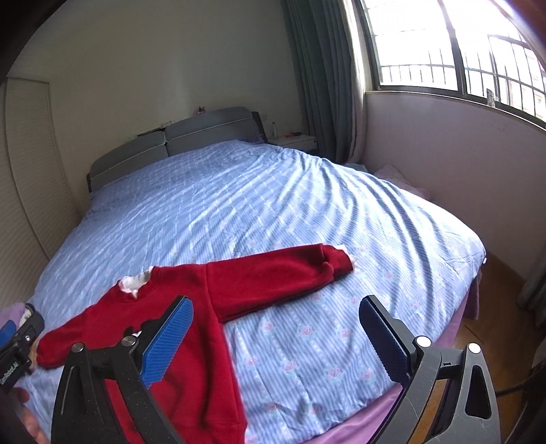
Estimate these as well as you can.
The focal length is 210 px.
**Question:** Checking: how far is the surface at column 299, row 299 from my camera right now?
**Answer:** Approximately 373 mm.

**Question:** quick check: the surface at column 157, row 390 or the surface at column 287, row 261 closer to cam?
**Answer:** The surface at column 157, row 390.

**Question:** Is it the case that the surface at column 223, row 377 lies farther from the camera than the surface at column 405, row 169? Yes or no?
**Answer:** No.

